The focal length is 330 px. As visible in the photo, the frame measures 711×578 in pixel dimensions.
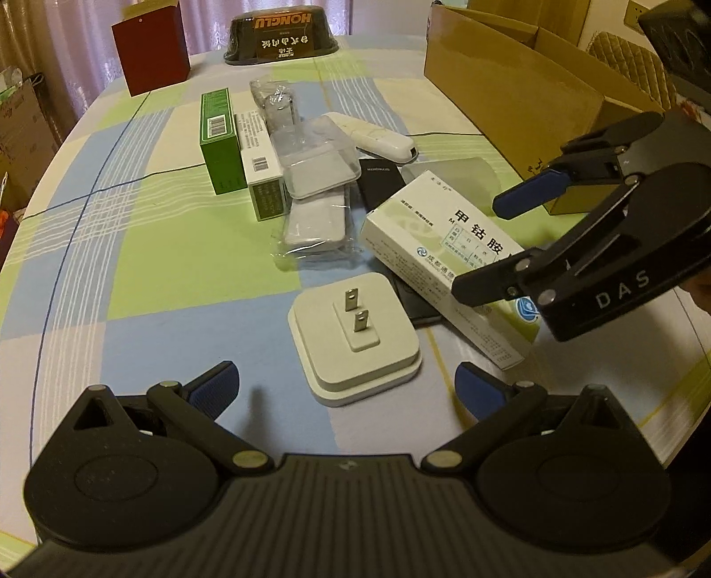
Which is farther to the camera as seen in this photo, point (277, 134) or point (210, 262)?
point (277, 134)

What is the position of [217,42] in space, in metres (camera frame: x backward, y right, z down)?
(-1.087, -0.575, -1.062)

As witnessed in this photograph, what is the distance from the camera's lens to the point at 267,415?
16.5 cm

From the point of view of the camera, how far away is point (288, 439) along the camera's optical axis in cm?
15.8

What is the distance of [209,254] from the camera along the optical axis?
0.227 metres

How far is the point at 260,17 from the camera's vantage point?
0.403 metres

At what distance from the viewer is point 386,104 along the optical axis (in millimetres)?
370

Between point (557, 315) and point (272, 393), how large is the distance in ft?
0.476

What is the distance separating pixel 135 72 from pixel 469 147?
1.724 feet

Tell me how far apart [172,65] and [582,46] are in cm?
106.4

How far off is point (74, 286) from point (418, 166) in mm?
325

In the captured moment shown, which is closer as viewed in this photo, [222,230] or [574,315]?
[574,315]

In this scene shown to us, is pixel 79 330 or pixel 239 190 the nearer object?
pixel 79 330

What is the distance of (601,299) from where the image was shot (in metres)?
0.080

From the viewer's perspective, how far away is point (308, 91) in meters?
0.386

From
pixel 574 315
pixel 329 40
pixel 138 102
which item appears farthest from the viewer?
pixel 329 40

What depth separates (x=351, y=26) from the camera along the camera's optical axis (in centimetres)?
115.0

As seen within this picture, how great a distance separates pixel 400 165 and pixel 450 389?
208 millimetres

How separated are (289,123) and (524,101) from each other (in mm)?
227

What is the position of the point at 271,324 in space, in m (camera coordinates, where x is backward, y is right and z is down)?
(-0.197, -0.047, 0.025)

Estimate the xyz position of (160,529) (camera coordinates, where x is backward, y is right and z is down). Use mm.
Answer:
(-36, -30, 40)

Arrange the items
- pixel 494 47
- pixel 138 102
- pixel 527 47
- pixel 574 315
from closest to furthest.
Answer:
1. pixel 574 315
2. pixel 527 47
3. pixel 494 47
4. pixel 138 102

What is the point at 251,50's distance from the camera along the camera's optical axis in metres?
0.441
